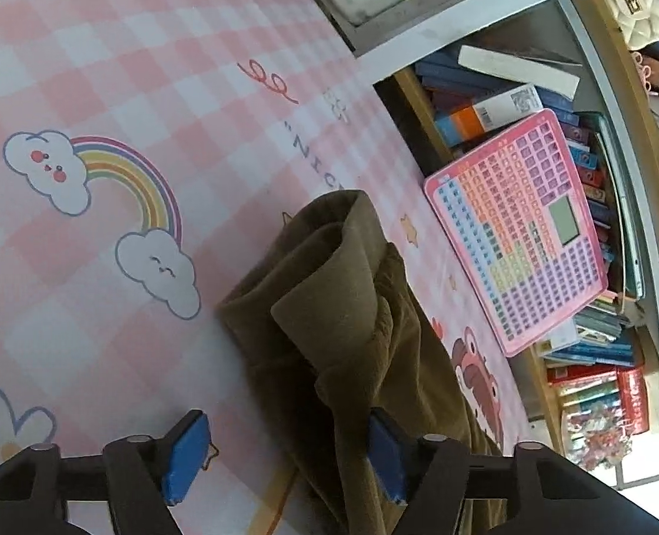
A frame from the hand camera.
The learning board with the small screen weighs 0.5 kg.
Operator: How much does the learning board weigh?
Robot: 0.5 kg
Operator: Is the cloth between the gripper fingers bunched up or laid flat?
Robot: It is bunched up.
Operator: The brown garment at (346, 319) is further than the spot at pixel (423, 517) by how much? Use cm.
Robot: 8.9
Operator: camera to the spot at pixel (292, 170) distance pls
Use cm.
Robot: 28.0
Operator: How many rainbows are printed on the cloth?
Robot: One
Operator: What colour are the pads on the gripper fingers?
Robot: Blue
